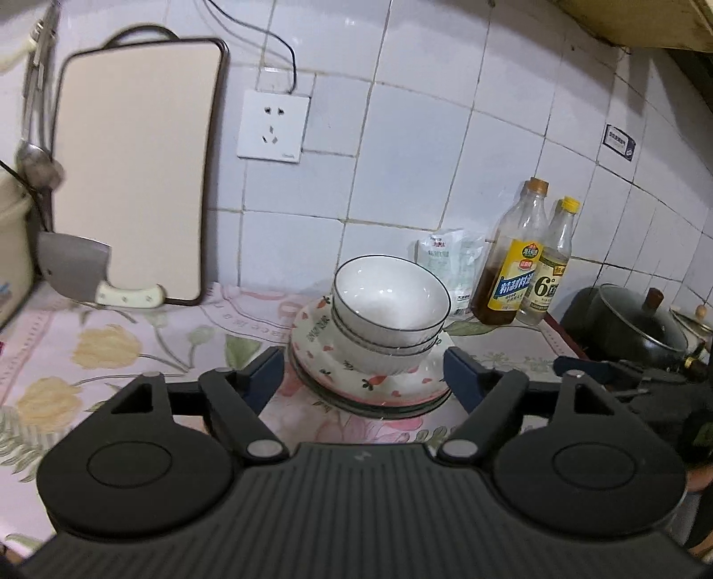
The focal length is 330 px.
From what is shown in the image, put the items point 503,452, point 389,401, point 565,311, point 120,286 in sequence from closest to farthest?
point 503,452, point 389,401, point 120,286, point 565,311

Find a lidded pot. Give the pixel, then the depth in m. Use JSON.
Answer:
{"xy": [637, 321], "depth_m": 0.442}

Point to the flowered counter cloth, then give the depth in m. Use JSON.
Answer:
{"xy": [111, 348], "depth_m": 0.322}

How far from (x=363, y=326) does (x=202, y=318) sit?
0.248 metres

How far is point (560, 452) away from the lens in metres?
0.051

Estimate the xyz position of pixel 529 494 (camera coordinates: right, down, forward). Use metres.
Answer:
(0.030, 0.038, 0.043)

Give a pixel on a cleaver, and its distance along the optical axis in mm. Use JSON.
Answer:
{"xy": [75, 267], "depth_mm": 363}

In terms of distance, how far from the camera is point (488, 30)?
368 mm

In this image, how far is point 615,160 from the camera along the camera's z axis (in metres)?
0.503

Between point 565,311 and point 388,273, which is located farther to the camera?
point 565,311

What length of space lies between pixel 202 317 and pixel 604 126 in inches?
30.48

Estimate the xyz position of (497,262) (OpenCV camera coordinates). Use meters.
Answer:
(0.234, -0.020, 0.531)

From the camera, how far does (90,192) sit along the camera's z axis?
346 millimetres

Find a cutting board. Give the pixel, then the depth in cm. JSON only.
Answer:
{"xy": [133, 177], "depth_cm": 35.7}

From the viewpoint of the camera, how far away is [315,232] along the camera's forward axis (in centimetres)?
49.0

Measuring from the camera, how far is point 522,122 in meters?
0.449

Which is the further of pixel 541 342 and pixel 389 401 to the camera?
pixel 541 342

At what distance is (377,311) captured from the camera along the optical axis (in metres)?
0.367

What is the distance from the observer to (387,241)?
51.6cm

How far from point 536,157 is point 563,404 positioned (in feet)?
1.748

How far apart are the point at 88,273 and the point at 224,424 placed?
47.8 cm
